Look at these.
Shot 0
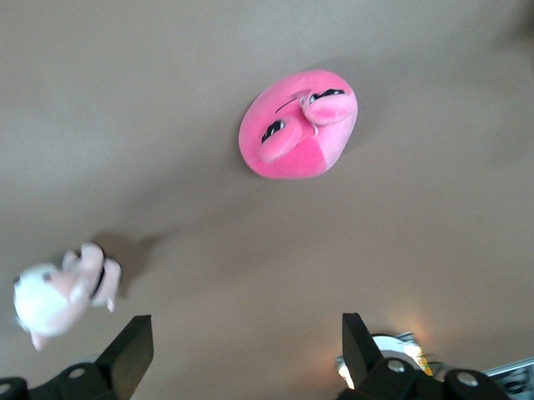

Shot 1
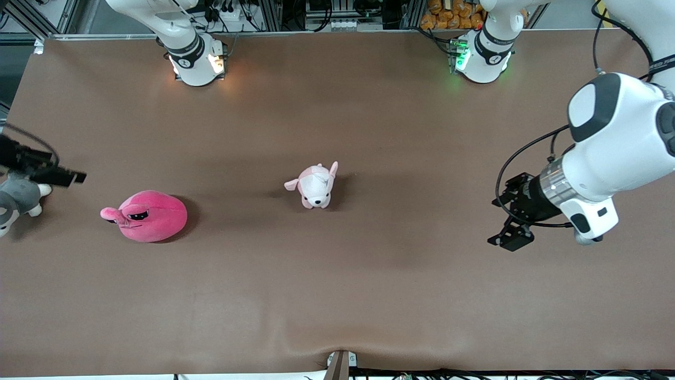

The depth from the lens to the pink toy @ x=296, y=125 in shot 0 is 0.38 m.
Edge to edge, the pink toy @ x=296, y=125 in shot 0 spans 0.15 m.
